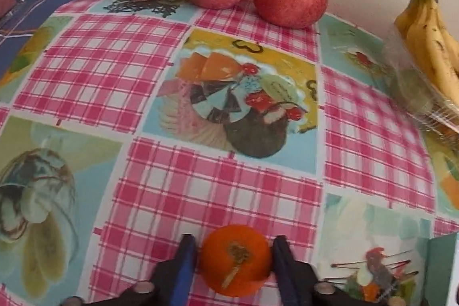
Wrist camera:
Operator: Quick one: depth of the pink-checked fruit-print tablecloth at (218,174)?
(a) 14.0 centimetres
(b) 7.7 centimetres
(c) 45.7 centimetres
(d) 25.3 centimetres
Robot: a
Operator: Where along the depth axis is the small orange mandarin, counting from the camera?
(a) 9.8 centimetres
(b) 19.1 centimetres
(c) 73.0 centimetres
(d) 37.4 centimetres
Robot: a
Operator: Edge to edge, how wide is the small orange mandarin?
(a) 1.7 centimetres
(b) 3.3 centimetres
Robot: b
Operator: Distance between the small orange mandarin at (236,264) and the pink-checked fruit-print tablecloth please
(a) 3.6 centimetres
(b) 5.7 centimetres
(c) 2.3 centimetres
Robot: b
